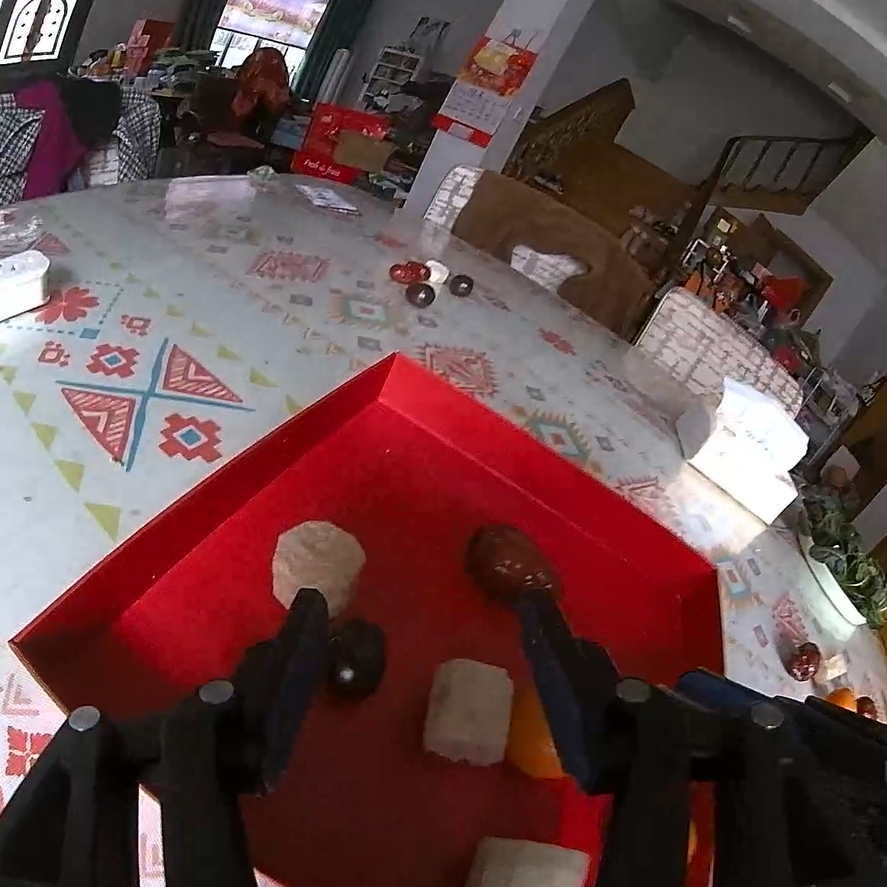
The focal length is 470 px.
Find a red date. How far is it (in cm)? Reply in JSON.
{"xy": [512, 562], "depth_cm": 19.0}
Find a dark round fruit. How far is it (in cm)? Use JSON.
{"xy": [356, 658], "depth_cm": 13.6}
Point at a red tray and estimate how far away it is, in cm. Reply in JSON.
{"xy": [199, 498], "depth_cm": 14.6}
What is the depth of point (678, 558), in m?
0.244
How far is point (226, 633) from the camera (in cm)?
14.3
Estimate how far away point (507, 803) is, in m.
0.135
